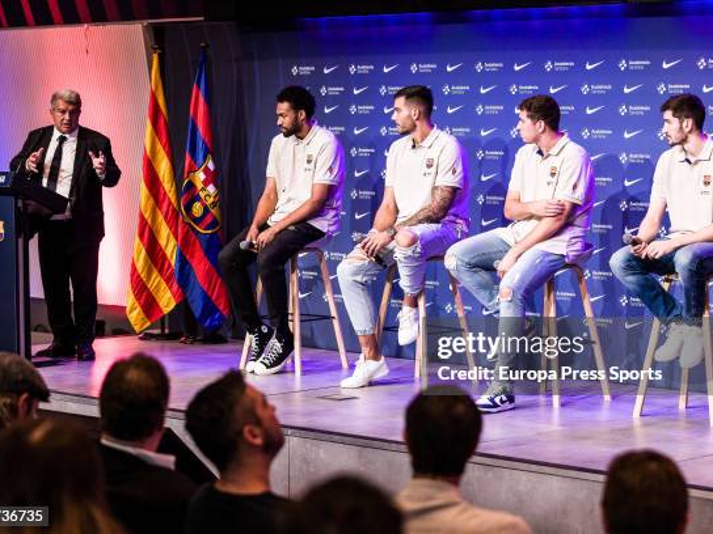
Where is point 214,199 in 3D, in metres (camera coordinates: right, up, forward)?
(-0.85, 0.40, 7.76)

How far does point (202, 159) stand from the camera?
779 centimetres

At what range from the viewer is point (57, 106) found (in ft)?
22.9

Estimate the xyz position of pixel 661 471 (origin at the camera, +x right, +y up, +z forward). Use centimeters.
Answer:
(55, -37, 233)

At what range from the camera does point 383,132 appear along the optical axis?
743 centimetres

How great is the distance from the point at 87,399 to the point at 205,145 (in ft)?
7.26

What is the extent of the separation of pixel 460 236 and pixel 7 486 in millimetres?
4520

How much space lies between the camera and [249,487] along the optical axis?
2.70 metres

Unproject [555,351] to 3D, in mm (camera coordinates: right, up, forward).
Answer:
(946, -403, 6177)

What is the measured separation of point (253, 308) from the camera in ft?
22.7

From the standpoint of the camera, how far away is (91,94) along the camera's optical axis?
8.61 meters

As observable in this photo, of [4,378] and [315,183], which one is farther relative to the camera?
[315,183]

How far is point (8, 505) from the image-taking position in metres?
2.03

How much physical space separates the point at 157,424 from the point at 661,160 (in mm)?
3406

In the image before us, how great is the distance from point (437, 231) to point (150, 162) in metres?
2.42

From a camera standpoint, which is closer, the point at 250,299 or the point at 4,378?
the point at 4,378

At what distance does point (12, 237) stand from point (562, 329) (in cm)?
289

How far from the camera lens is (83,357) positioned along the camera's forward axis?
7254 millimetres

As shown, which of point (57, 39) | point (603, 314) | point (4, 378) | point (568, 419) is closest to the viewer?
point (4, 378)

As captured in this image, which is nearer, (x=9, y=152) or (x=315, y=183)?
(x=315, y=183)

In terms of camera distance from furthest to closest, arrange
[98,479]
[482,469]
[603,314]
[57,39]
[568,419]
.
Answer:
[57,39] > [603,314] > [568,419] > [482,469] > [98,479]

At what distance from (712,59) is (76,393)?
342cm

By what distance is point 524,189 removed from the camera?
608 centimetres
